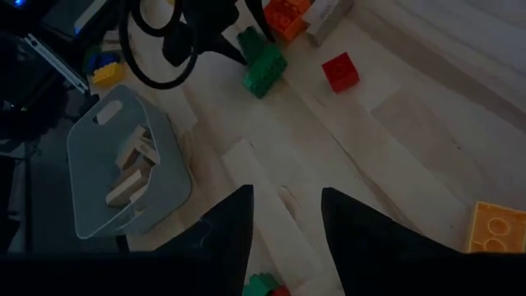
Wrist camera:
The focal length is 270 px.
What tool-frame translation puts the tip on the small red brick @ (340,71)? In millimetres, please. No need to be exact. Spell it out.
right: seventy-four millimetres, up: thirty-three millimetres, forward: two hundred eighteen millimetres

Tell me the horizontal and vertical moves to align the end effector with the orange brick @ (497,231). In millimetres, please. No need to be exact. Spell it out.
right: one hundred sixty-seven millimetres, down: seventy-four millimetres

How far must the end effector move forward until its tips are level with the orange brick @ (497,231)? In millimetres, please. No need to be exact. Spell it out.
seventy-two millimetres

